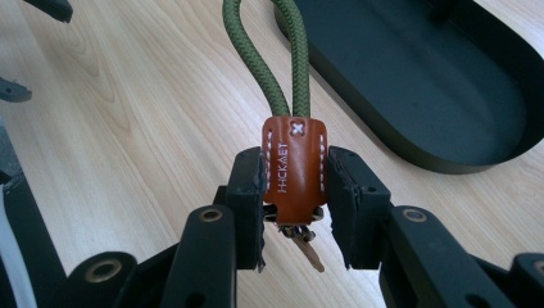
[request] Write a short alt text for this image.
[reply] A robotic gripper grasping a leather and cord keychain over a table.
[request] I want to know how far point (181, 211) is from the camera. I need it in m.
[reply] 0.240 m
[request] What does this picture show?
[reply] A black robotic gripper holds a brown leather keychain with a green cord loop above a light wood-grain surface, with a dark rounded tray nearby.
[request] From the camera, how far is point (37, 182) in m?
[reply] 0.254 m
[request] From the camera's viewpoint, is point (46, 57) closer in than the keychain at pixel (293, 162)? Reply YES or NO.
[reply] NO
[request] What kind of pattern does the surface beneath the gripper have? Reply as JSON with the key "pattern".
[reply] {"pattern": "wood grain"}
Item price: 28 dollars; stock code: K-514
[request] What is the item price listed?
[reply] The item price listed is 28 dollars.
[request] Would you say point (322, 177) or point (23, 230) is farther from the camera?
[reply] point (23, 230)
